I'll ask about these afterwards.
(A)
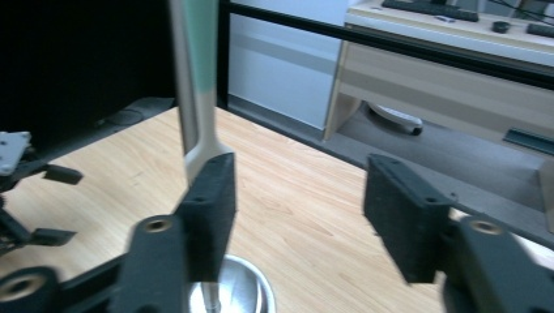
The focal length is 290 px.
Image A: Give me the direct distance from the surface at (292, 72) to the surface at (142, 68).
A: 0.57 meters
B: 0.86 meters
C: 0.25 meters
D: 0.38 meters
B
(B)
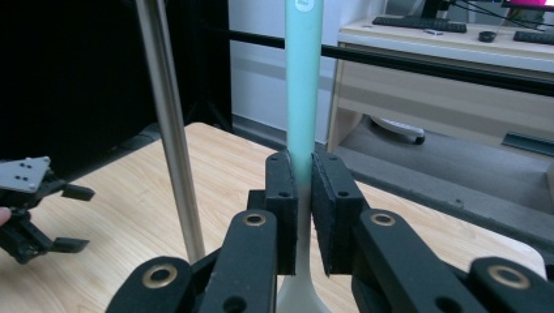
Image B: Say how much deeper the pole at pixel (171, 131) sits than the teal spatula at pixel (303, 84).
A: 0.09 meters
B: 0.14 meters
B
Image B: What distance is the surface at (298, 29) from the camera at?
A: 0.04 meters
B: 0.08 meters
B
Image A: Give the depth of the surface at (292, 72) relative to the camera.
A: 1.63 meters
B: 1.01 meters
A
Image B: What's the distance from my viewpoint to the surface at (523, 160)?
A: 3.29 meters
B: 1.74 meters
B
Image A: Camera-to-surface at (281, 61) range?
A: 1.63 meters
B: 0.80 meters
A
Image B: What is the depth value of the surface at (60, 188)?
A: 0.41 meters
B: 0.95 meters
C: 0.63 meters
A
